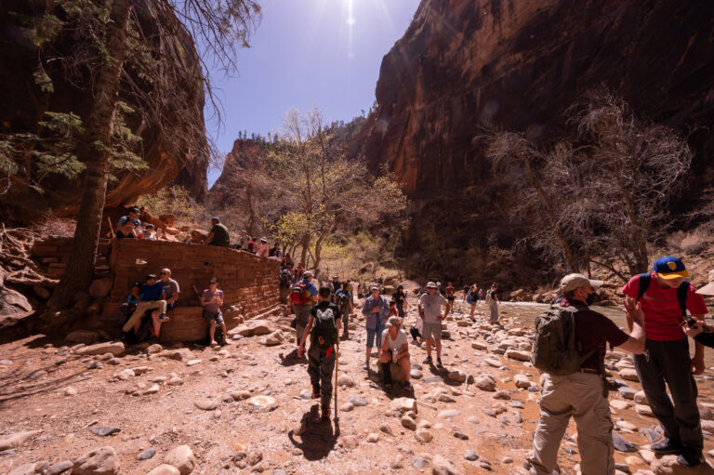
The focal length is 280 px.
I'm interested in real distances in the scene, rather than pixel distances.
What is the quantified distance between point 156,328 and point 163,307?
43 cm

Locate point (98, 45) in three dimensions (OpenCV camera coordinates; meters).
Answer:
(-5.31, -3.95, 5.70)

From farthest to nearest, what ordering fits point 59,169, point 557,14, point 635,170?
point 557,14, point 635,170, point 59,169

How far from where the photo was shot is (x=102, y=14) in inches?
225

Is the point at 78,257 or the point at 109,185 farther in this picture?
the point at 109,185

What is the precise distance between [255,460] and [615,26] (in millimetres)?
45389

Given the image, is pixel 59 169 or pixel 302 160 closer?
pixel 59 169

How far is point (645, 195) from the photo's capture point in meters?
7.62

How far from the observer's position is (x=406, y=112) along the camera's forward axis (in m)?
51.1

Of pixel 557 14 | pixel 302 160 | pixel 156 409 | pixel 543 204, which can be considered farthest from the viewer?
pixel 557 14

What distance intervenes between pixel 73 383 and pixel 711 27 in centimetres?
4087

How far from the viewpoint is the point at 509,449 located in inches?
138

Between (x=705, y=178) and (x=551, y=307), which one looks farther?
(x=705, y=178)

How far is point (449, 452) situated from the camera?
10.8 feet

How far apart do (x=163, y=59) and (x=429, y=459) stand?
949 cm

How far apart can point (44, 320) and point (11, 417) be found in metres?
3.00

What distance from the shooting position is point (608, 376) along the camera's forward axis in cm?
611

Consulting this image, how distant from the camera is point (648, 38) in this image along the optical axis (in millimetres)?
25594

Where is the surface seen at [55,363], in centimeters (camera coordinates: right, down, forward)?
(-486, 204, 448)

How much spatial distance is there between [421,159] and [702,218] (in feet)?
106

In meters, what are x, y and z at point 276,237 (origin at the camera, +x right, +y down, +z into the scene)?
(-5.26, 0.00, 18.17)

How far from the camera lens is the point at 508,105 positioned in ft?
124

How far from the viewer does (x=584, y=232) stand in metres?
9.21
